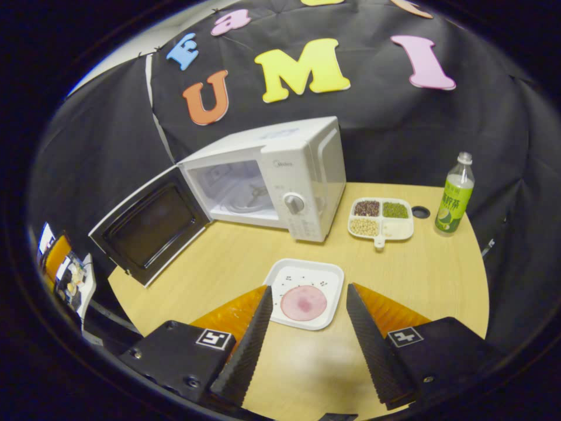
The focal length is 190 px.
Operator: is point x=225, y=211 nearer to camera compared to point x=319, y=243
A) Yes
B) No
Robot: B
Operator: What's the distance from my viewpoint to point x=325, y=125?
A) 227 mm
B) 379 mm
C) 632 mm
Robot: B
Operator: Can you measure point x=278, y=311 to point x=225, y=211?
A) 579 mm
B) 264 mm
C) 391 mm
Robot: C
Operator: Where along the depth axis is point x=278, y=311, counting from the camera?
A) 291 mm
B) 614 mm
Robot: A
